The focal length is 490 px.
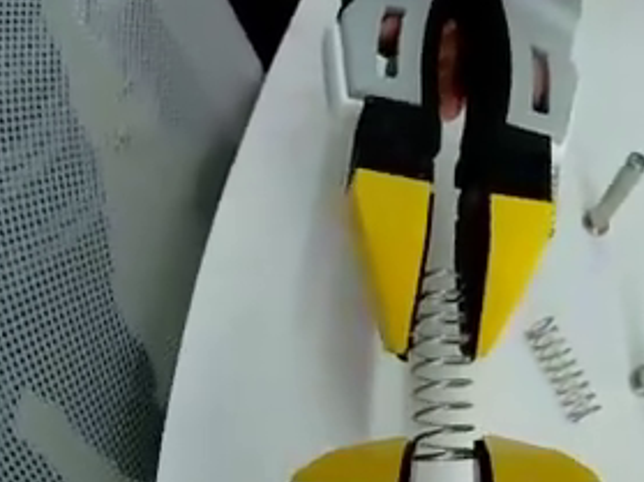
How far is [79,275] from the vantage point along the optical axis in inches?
8.51

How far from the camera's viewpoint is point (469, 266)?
0.13m

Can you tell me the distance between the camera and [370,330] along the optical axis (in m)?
0.22

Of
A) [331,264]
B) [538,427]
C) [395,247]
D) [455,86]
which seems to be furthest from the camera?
[331,264]

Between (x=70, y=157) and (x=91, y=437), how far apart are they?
130 mm

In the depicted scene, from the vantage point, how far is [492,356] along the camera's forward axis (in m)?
0.21

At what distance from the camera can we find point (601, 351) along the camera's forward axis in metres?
0.21

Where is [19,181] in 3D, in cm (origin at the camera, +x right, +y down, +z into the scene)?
(-13.8, -2.5, 18.8)

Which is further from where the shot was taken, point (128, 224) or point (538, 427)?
point (128, 224)

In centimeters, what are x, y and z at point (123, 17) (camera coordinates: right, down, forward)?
(-11.0, -11.4, 22.5)

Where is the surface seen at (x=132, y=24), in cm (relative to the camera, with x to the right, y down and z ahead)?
(-10.7, -11.3, 23.2)

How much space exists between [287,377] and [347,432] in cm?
3.6

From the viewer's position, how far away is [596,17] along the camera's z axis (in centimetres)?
39.3

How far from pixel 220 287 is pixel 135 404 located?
79 millimetres

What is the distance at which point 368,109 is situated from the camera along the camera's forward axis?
0.418ft

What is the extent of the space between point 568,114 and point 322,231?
14.5cm

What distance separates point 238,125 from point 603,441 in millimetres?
280

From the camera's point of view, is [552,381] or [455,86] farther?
[552,381]

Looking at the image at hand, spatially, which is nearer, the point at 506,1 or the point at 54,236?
the point at 506,1

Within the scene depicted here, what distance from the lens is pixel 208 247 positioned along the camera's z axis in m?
0.25

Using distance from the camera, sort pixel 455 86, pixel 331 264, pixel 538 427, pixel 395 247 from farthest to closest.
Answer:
pixel 331 264 > pixel 538 427 > pixel 455 86 > pixel 395 247

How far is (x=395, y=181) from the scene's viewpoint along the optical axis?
0.12 m

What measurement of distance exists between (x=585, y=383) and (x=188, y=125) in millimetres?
254
